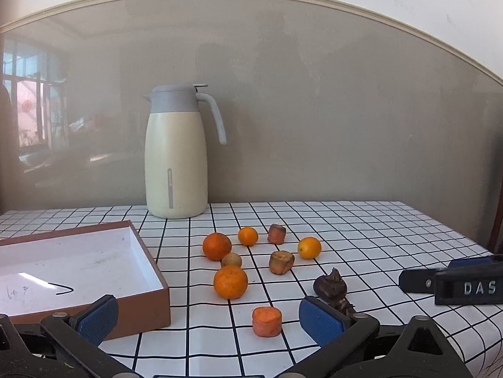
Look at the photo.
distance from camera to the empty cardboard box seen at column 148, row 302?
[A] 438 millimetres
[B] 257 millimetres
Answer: B
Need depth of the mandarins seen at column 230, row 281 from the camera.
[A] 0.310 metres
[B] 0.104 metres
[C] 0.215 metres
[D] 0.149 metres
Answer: A
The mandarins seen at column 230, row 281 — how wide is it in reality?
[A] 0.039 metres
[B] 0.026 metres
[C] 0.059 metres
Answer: A
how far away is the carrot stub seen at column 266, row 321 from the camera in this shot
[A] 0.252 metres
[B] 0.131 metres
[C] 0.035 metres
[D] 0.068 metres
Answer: A
